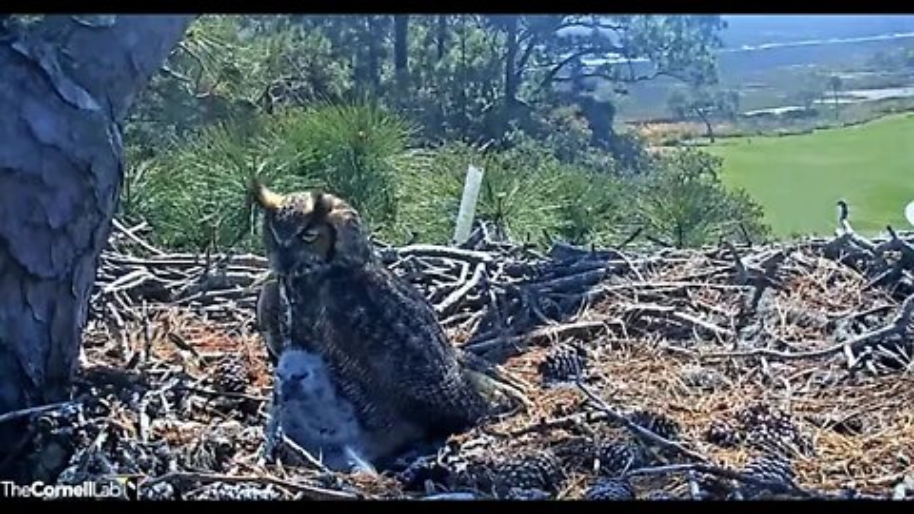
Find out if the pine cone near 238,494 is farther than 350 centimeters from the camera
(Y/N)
N

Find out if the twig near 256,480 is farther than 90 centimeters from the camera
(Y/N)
Y

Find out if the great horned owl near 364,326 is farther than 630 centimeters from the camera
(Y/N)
N

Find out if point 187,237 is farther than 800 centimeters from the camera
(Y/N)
N

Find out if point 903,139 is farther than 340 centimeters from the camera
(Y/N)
N

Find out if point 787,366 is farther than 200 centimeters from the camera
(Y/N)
Y

